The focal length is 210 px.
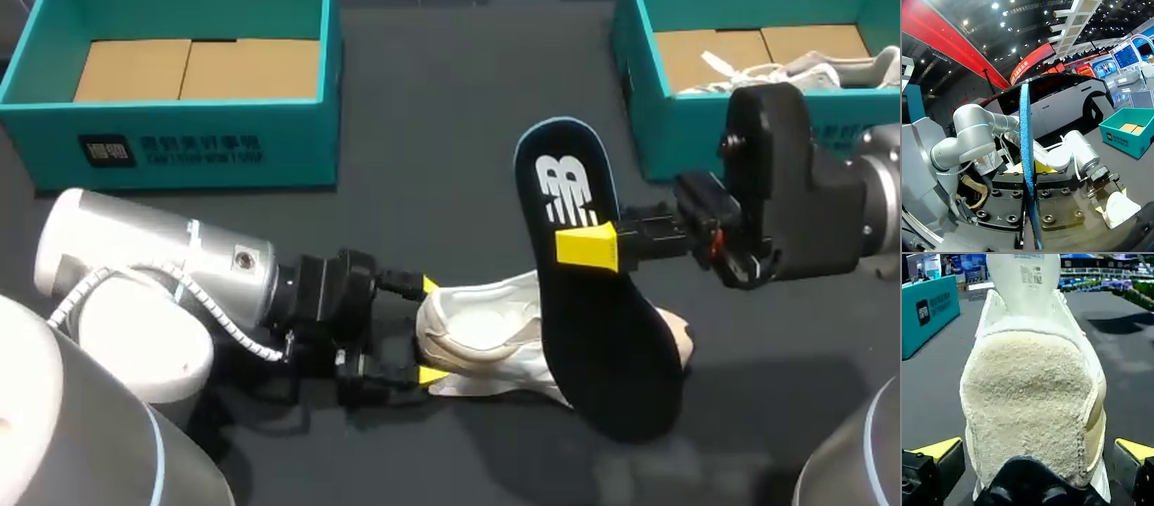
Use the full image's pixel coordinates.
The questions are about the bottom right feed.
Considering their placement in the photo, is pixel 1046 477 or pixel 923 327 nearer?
pixel 1046 477

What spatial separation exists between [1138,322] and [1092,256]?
2033mm

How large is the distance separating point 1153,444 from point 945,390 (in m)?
0.247

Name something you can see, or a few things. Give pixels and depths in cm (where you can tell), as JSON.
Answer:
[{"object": "shoe", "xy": [1031, 388], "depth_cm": 8.2}, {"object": "white tag", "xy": [1026, 255]}]

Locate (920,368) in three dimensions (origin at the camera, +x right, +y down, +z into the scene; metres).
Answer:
(-0.190, -0.018, 0.329)

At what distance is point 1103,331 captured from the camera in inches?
15.39

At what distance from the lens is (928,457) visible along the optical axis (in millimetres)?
70

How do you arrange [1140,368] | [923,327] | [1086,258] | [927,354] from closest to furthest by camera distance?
[1140,368], [927,354], [923,327], [1086,258]

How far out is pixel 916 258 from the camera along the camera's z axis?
4118 mm

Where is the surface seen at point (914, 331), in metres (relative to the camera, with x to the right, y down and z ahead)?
(-0.245, -0.097, 0.387)

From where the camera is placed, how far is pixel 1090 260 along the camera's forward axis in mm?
2020

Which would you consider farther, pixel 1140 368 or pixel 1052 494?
pixel 1140 368

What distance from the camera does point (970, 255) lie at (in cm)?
446.5

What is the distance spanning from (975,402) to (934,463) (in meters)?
0.031

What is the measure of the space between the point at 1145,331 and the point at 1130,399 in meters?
0.243

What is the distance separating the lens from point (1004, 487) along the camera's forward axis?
3.16 inches

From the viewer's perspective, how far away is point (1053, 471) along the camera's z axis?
0.081 metres

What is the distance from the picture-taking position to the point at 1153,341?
0.328m
